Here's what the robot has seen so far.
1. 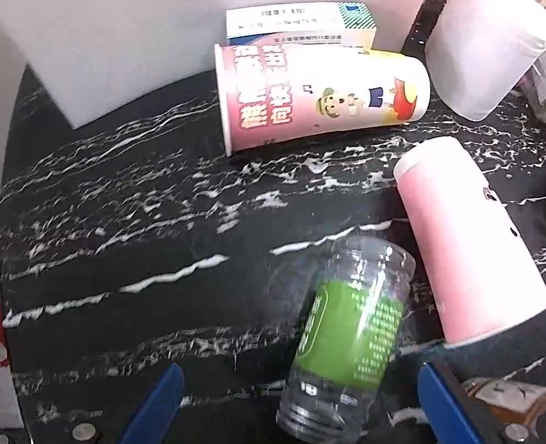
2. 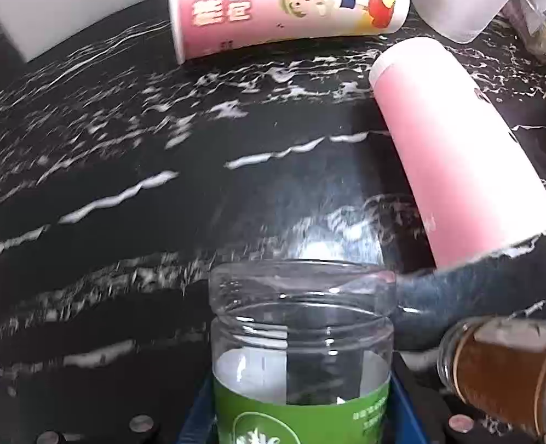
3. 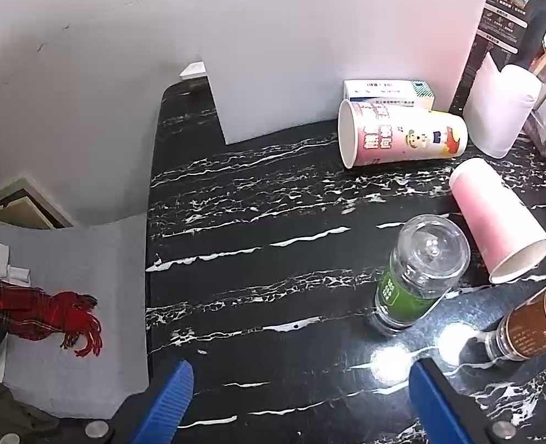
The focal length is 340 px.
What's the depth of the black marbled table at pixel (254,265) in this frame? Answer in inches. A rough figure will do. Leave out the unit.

15

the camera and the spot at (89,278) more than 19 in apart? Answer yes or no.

yes

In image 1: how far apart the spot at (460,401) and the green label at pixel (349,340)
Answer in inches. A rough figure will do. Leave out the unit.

4

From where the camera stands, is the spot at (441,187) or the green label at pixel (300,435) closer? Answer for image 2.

green label at pixel (300,435)

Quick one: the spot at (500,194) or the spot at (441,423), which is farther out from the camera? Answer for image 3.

spot at (500,194)

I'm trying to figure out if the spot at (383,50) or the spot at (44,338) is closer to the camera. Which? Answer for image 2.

spot at (44,338)

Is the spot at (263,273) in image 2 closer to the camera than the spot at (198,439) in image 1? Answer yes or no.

yes

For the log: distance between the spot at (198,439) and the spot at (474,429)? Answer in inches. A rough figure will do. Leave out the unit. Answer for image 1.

9

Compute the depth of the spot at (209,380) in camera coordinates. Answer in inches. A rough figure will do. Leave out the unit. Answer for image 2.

4

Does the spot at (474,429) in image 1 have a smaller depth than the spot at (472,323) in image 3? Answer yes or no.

yes

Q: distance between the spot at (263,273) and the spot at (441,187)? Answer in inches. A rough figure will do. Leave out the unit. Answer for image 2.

5

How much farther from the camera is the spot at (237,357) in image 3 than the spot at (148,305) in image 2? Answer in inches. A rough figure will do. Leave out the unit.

5

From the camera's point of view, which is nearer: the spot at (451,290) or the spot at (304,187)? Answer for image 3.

spot at (451,290)

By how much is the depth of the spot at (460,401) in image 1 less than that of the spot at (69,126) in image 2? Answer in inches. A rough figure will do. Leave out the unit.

6

